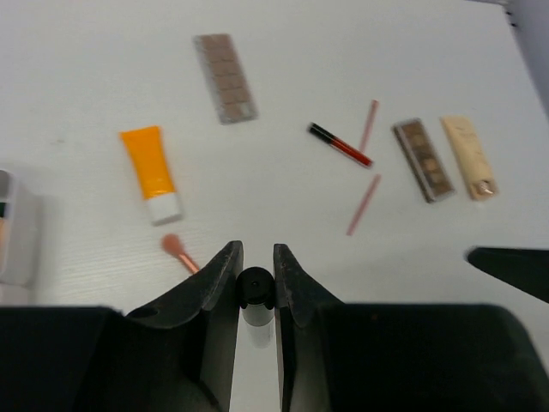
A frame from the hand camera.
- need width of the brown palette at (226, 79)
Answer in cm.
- 5.1 centimeters
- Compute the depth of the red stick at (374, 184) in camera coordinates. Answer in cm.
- 46.9 centimeters
